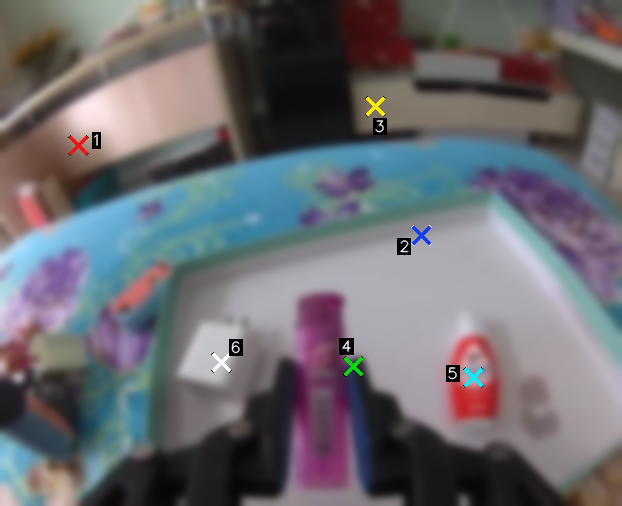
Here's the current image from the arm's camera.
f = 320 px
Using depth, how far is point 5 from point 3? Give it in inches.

49.6 in

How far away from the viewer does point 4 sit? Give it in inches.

4.2 in

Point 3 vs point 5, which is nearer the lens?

Point 5

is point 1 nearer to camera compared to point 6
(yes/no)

No

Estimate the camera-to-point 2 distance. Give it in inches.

10.4 in

